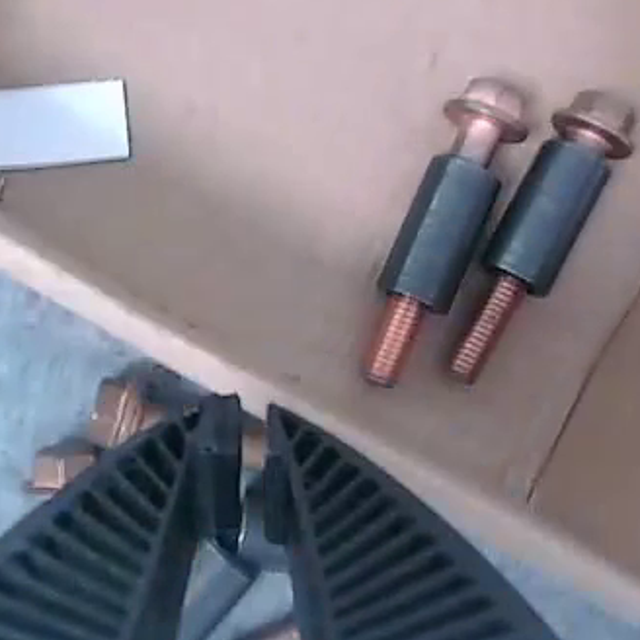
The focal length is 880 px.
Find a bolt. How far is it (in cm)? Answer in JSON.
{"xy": [555, 200], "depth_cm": 20.1}
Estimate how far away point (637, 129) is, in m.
0.222
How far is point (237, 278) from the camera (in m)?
0.209
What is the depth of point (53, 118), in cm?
20.5
